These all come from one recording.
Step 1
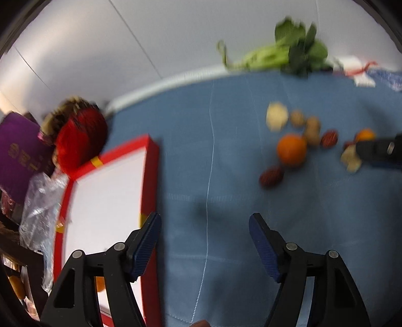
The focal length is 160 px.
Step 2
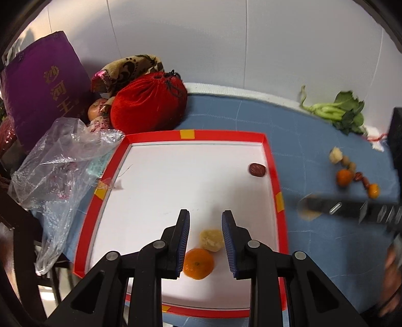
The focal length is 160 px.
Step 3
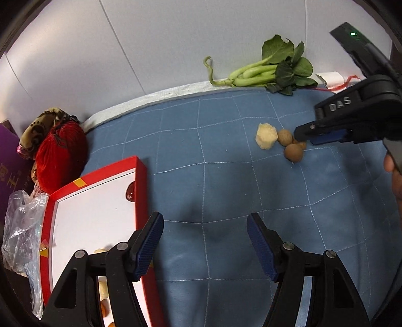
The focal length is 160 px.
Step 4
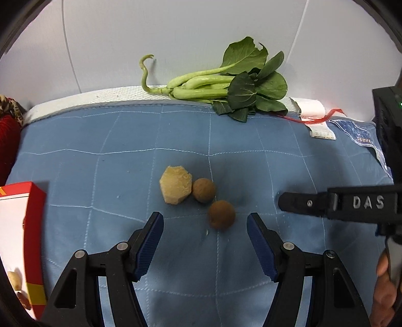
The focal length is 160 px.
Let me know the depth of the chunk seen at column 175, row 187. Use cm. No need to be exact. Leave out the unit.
13
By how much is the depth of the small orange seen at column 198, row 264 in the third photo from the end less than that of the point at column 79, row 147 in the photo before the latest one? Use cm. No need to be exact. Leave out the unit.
11
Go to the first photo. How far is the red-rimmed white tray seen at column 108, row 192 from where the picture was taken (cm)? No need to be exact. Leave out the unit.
22
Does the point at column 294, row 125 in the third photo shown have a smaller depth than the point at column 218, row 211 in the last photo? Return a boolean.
False
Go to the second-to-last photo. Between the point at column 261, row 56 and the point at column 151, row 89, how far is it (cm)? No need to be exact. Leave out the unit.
25
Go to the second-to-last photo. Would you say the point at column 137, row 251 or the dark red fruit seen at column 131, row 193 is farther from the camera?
dark red fruit seen at column 131, row 193
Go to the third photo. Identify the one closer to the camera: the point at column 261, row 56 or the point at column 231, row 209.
point at column 231, row 209
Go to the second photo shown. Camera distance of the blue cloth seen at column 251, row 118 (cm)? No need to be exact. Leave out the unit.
31
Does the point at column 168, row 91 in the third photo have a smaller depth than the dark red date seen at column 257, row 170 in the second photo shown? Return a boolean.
False
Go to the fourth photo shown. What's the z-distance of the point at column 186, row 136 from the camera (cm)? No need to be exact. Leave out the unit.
18
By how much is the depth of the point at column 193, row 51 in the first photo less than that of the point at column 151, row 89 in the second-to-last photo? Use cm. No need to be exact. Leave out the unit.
5
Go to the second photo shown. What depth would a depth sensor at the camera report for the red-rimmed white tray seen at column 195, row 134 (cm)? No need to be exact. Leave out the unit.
26
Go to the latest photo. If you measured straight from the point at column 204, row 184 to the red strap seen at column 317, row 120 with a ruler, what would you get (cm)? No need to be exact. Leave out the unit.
23
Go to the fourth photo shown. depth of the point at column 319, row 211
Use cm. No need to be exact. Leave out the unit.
9
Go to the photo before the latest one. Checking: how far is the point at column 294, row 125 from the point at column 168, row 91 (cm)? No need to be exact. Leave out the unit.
25
